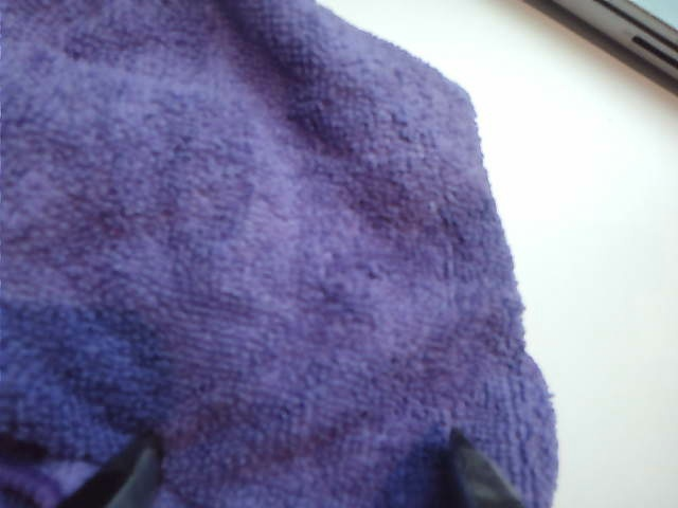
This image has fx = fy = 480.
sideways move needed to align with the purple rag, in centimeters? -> Left by 1.0 cm.
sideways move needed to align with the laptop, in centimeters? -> Right by 11.9 cm.
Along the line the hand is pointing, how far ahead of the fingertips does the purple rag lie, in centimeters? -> 2.4 cm.
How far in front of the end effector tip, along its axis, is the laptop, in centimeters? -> 13.6 cm.
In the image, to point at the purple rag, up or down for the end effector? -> Up.
